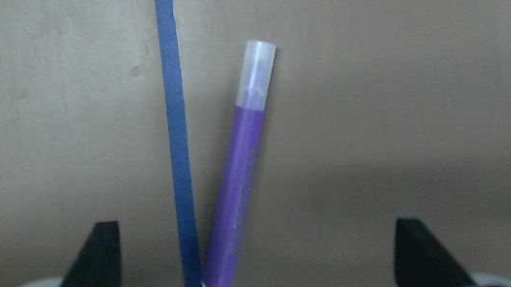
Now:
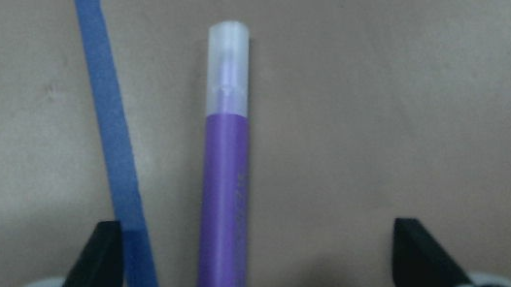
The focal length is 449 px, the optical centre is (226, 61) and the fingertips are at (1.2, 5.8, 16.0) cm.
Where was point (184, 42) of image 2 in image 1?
[229, 45]
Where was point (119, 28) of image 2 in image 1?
[184, 29]
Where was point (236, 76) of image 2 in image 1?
[260, 81]
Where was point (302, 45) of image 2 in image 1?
[316, 58]
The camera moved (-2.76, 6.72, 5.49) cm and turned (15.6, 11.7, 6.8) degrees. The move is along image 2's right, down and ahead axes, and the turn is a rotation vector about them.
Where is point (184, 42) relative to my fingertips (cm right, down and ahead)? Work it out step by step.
Match in image 1: (229, 45)
Lens distortion: small
With the camera's turn undone = (229, 45) rotated by (-15.6, -11.7, -6.8) degrees = (140, 176)
Shift in y = 176 - 42 = 134 px
Pixels from centre = 176 - 61 = 115 px
Depth = (focal length * move down - pixels from centre * move ahead) / shift = (449 * 6.72 - 115 * 5.49) / 134 = (3017.28 - 631.35) / 134 = 2385.93 / 134 = 17.8 cm
Right of the camera = (x - centre x) * depth / focal length = (184 - 226) * 17.8 / 449 = -1.7 cm
Down from the camera = (y - centre y) * depth / focal length = (42 - 61) * 17.8 / 449 = -0.8 cm
Offset = (right, down, depth) - fingertips = (-1.7, -0.8, 17.8) - (1.2, 5.8, 16.0) = (-2.9, -6.6, 1.8) cm
Would the fingertips close on that exact spot? no
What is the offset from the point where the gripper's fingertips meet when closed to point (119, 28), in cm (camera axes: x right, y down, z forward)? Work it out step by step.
Match in image 1: (184, 29)
Lens distortion: small
With the camera's turn undone = (184, 29) rotated by (-15.6, -11.7, -6.8) degrees = (90, 165)
Shift in y = 165 - 28 = 137 px
Pixels from centre = 165 - 61 = 104 px
Depth = (focal length * move down - pixels from centre * move ahead) / shift = (449 * 6.72 - 104 * 5.49) / 137 = (3017.28 - 570.96) / 137 = 2446.32 / 137 = 17.9 cm
Right of the camera = (x - centre x) * depth / focal length = (119 - 226) * 17.9 / 449 = -4.3 cm
Down from the camera = (y - centre y) * depth / focal length = (28 - 61) * 17.9 / 449 = -1.3 cm
Offset = (right, down, depth) - fingertips = (-4.3, -1.3, 17.9) - (1.2, 5.8, 16.0) = (-5.5, -7.1, 1.9) cm
Would the fingertips close on that exact spot? no
